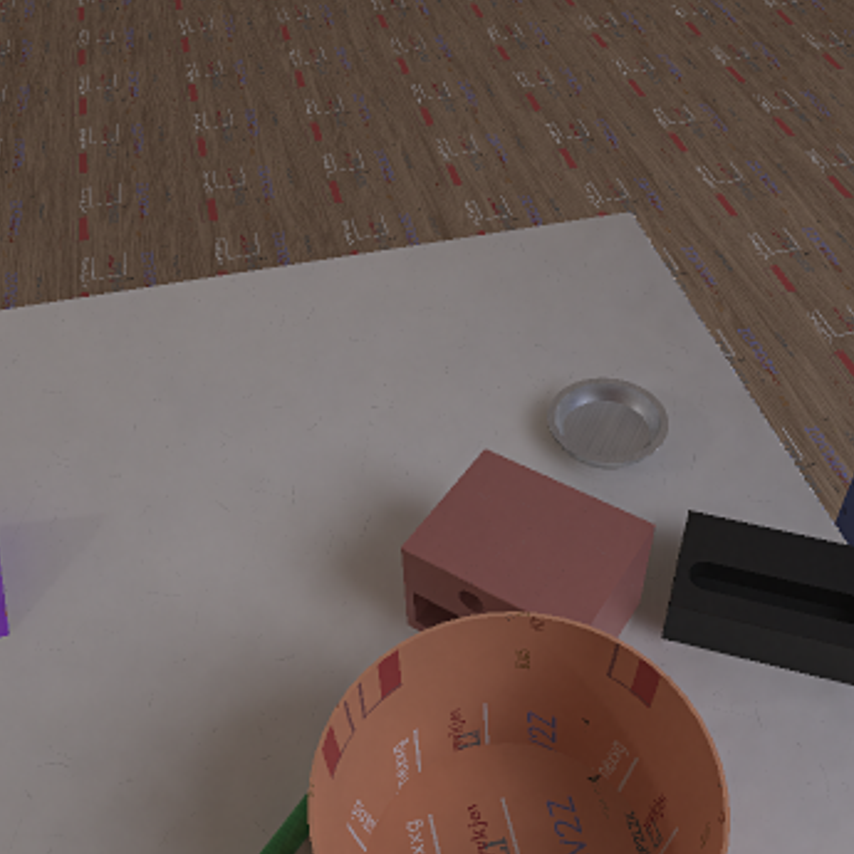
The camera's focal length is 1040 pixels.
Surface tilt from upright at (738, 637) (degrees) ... 0°
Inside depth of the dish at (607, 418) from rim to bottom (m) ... 0.01 m
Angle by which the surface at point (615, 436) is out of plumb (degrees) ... 90°
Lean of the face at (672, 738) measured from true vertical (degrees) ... 5°
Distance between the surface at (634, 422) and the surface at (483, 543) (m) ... 0.19 m
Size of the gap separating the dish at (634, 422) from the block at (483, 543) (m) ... 0.07 m
